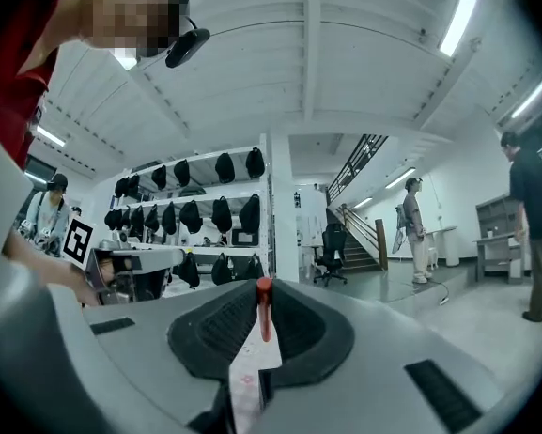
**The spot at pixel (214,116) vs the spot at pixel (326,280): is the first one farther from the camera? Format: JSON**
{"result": false}

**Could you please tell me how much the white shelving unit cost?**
I'm sorry, but I can't tell the shelving unit's price from a photo.

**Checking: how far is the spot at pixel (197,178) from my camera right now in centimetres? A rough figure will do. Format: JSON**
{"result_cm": 159}

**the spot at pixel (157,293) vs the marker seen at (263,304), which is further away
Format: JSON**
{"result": "spot at pixel (157,293)"}

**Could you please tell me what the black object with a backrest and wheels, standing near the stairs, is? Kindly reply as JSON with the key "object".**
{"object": "office chair"}

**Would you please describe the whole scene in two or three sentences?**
This is a wide-angle view of a bright indoor space with a white ceiling, strip lights and several people standing around. Dark items hang in rows on white shelving towards the left, while a staircase with a railing rises in the background. In the foreground, a gripper is seen close up with a reddish, slender object at its centre.

